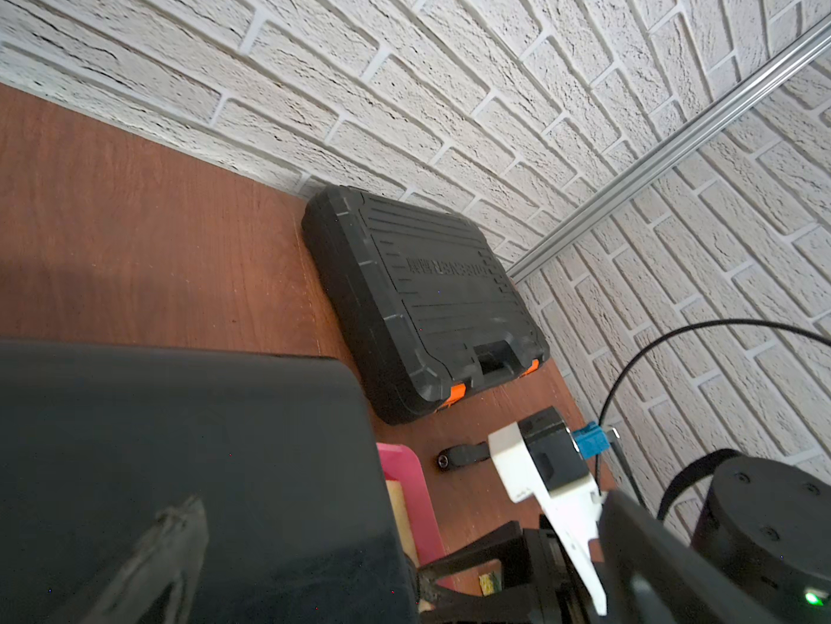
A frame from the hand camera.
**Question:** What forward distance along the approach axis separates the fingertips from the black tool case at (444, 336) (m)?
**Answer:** 0.314 metres in the pointing direction.

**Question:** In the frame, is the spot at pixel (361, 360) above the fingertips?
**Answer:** Yes.

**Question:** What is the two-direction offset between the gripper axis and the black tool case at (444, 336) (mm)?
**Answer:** The gripper should go 43 millimetres to the right and 170 millimetres down.

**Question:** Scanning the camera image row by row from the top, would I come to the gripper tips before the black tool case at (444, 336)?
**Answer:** No.

